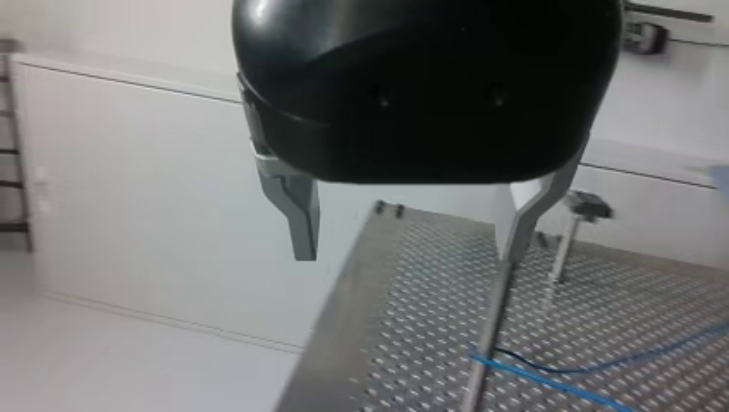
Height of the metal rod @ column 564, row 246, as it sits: 8 cm
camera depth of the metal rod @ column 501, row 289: 31 cm
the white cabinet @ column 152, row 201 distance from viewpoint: 140 cm
